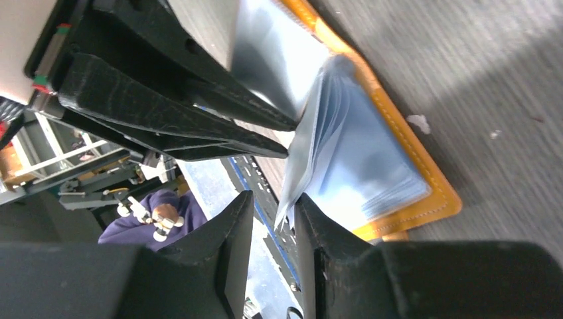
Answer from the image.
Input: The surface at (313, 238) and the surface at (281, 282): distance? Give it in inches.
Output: 14.0
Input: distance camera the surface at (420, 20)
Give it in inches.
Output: 3.9
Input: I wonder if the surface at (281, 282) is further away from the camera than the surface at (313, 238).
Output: Yes
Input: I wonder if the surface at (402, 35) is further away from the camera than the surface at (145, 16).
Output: No
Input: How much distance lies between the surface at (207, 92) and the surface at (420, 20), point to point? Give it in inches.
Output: 4.4
